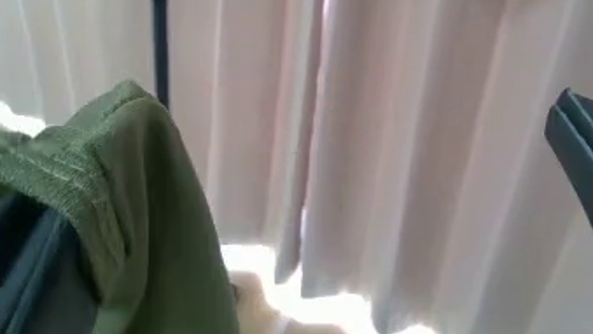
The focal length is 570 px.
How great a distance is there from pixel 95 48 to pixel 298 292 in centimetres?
68.7

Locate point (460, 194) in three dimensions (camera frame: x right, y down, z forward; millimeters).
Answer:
(277, 47, 953)

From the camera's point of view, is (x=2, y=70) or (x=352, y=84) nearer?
(x=352, y=84)

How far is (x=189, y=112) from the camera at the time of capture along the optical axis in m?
1.200

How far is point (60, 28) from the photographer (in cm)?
127.4

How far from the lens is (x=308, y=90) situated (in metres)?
1.010

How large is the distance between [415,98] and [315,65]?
0.611 feet

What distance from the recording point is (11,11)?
1312mm

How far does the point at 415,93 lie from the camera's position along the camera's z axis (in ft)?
2.964

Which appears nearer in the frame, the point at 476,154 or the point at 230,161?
the point at 476,154

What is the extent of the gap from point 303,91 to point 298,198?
0.240 m

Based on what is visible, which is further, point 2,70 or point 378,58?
point 2,70

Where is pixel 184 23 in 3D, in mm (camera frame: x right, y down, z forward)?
(-213, -274, 1080)

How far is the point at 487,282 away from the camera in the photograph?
1.018 metres

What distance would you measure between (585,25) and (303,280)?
75.0 cm

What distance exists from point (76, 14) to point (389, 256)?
2.720 ft

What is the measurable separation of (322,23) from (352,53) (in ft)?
0.250

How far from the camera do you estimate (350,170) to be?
102.1 cm

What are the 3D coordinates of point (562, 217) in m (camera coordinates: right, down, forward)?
(0.413, 0.079, 0.875)

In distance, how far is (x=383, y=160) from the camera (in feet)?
3.294

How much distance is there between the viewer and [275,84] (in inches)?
40.19
